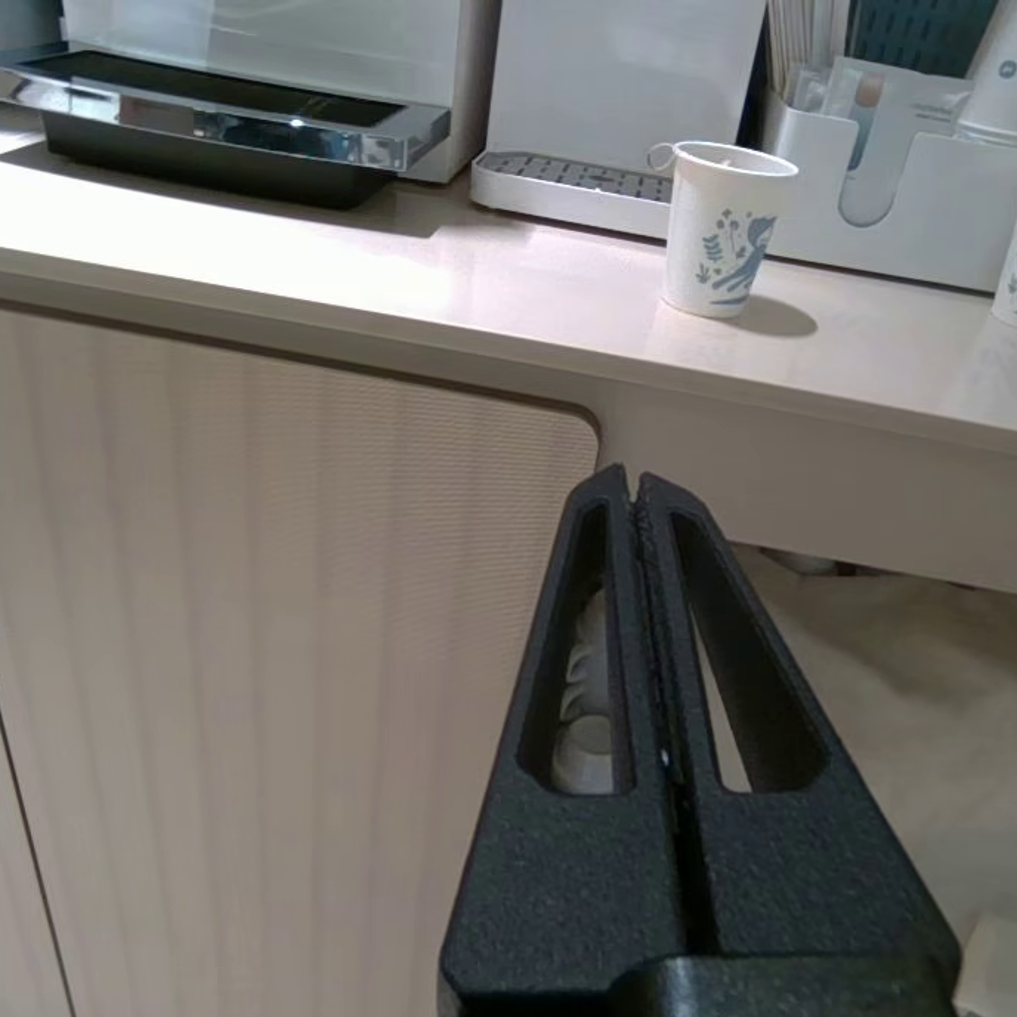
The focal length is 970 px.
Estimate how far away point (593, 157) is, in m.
0.77
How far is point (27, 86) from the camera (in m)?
0.63
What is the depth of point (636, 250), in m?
0.69
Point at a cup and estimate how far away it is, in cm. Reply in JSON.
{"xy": [729, 179], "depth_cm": 54.1}
